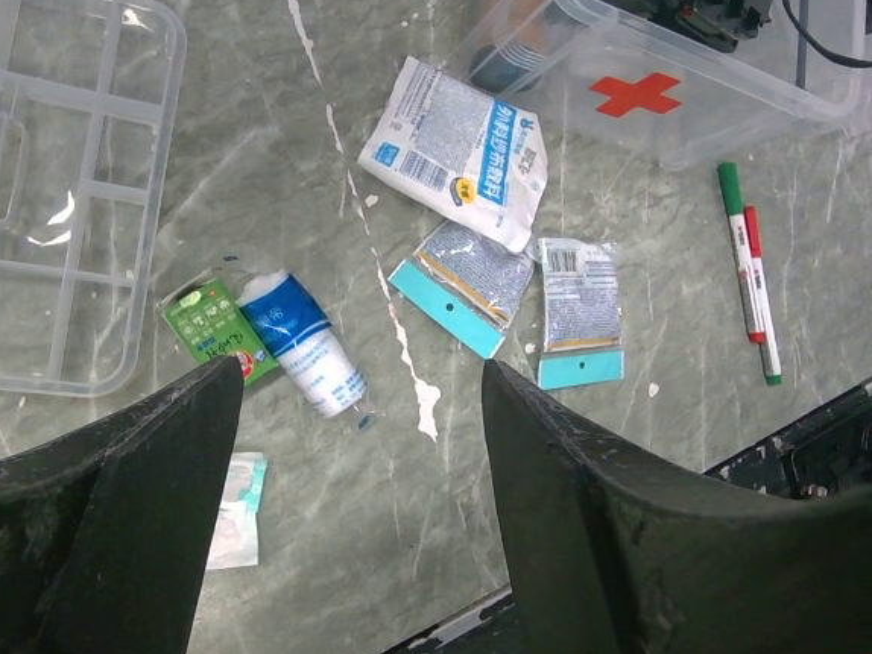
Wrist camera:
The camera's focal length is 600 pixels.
<question>Can you tell me if the green packet is right or left of the red cross label in this shot?</question>
<answer>left</answer>
<question>To put the red cross label at the green packet, which way in the frame must it move? Answer with up or down.</question>
<answer>down</answer>
